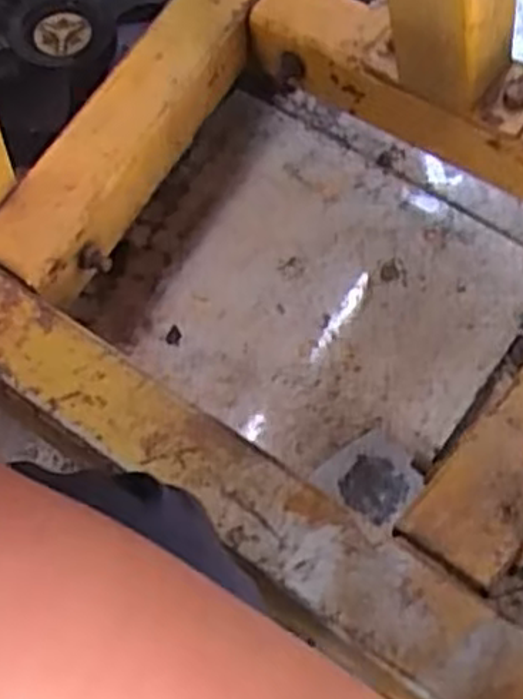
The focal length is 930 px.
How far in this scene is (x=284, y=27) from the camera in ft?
2.645

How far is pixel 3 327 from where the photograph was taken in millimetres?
692

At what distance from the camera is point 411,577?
605 millimetres

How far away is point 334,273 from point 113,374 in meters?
0.286

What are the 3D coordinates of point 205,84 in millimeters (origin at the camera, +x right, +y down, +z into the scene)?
(-49, -236, 812)

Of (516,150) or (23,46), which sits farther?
(23,46)

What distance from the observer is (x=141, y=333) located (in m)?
0.860

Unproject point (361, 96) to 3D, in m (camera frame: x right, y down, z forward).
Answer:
(0.089, -0.226, 0.813)

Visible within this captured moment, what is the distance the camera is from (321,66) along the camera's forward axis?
0.812 meters

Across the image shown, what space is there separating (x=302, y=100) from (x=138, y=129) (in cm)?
25.4

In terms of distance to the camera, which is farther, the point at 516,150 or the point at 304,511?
the point at 516,150

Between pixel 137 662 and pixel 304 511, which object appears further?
pixel 304 511

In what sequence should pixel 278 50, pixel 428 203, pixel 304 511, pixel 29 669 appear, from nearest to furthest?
pixel 29 669 < pixel 304 511 < pixel 278 50 < pixel 428 203

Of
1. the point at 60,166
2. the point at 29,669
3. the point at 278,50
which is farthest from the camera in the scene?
the point at 278,50

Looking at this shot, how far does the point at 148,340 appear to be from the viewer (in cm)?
85.8

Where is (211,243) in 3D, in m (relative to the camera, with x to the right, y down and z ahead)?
(-0.048, -0.103, 0.885)

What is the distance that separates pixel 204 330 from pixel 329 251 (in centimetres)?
14.1

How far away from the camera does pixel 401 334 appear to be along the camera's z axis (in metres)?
0.856

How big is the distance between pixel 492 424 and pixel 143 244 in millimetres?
398

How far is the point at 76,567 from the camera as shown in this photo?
24.5 centimetres

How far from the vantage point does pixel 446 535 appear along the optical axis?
62.1 centimetres

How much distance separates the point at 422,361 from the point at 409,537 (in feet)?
0.842

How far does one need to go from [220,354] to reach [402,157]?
0.276m
